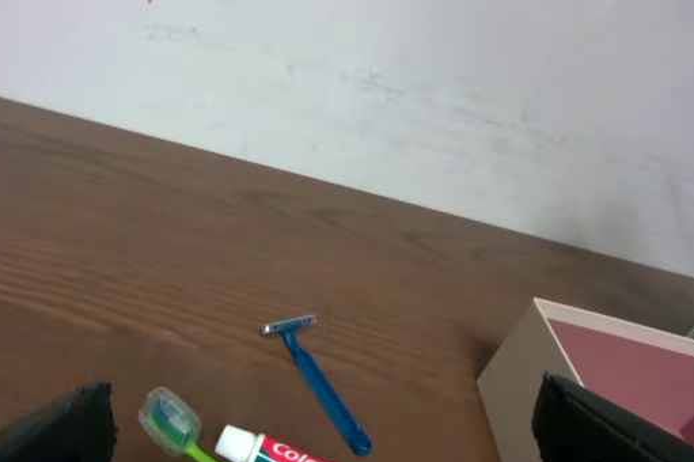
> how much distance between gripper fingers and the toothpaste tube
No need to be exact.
170 mm
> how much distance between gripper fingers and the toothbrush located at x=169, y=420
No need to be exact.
182 mm
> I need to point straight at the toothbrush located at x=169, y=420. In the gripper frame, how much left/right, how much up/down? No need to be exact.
81 mm left, then 124 mm down
